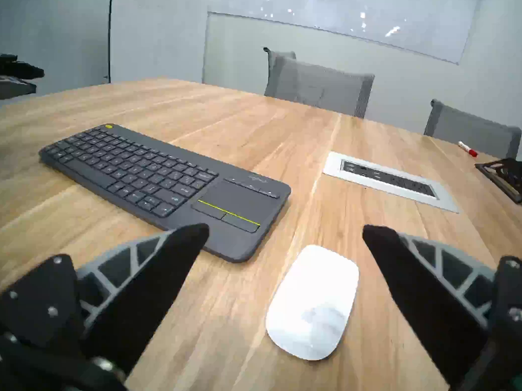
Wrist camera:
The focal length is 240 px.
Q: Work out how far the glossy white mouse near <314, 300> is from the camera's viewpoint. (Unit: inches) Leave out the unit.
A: 7.0
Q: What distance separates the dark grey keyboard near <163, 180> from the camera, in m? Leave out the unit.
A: 0.281
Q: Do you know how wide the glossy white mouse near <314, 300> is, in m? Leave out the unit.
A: 0.058
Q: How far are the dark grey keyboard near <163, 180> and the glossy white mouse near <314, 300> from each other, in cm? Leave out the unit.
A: 21.4
